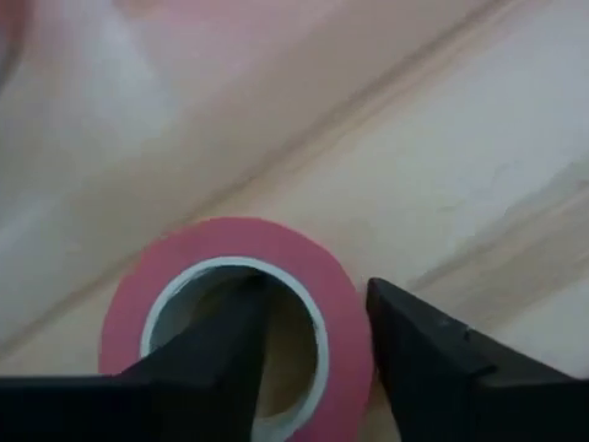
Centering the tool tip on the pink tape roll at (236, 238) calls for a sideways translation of 0.021 meters left.
